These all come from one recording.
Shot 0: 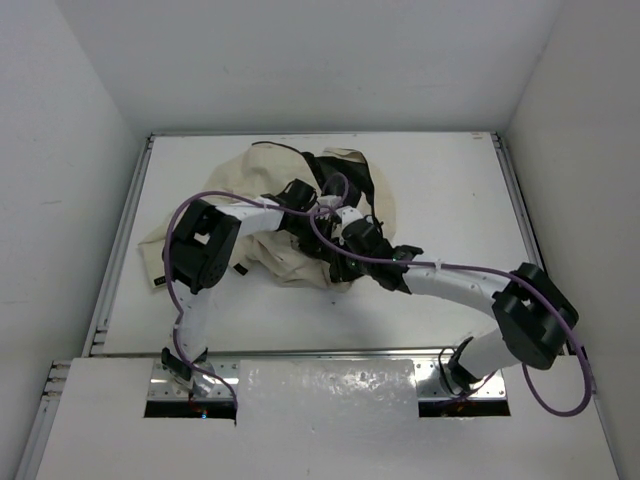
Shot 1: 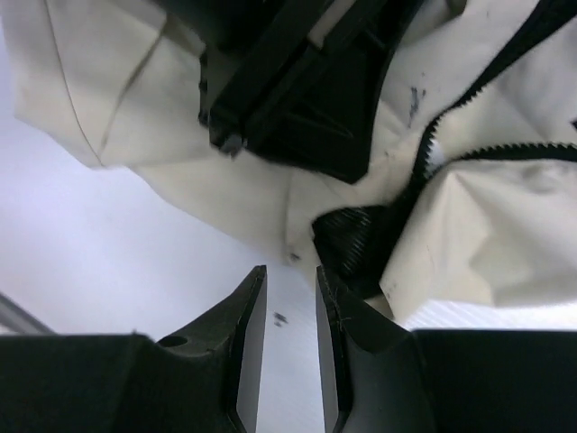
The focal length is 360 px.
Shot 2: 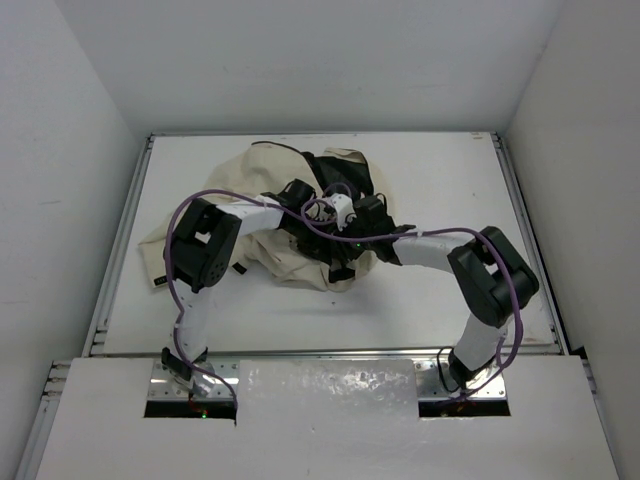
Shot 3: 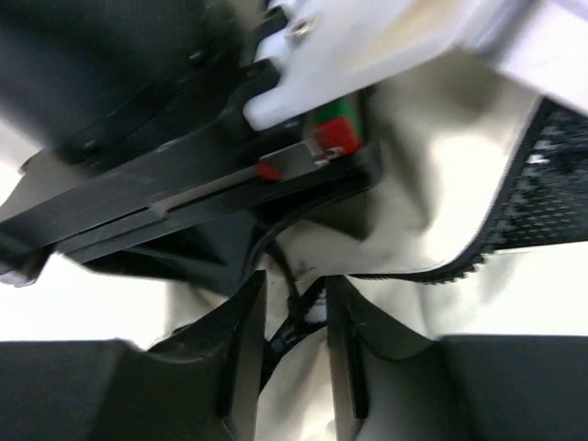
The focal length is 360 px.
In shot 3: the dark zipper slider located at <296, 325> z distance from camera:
17 cm
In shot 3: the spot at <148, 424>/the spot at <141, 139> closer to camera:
The spot at <148, 424>
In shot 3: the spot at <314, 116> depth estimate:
7 cm
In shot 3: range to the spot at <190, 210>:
9 cm
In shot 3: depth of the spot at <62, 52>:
6 cm
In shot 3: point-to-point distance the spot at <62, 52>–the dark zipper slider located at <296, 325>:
14 cm
